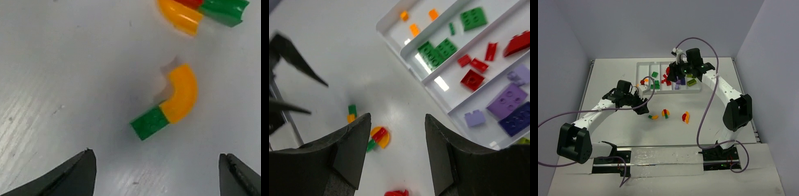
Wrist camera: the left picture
Tell me how far into the scene the green brick at (149, 122) sits, measured from the camera. (Unit: inches) Leave out the unit.
=> 9.6
Compute the depth of the point at (86, 57) in camera coordinates. (Unit: inches) Leave out the unit.
=> 9.8
Measure the straight-line distance from the green brick at (149, 122) to the point at (10, 145). (Unit: inches) Leave out the unit.
=> 3.8
Estimate depth: the point at (10, 145). (Unit: inches) Leave out the unit.
=> 9.5
What distance is the point at (260, 131) from the camera at? (Unit: inches) Leave out the unit.
=> 10.5
What distance is the point at (222, 101) from the camera at? (Unit: inches) Leave out the unit.
=> 10.3
How far does the camera sit from the point at (158, 0)? (Unit: inches) Leave out the unit.
=> 9.8
depth of the point at (145, 18)
(Unit: inches) Leave out the unit.
=> 10.0
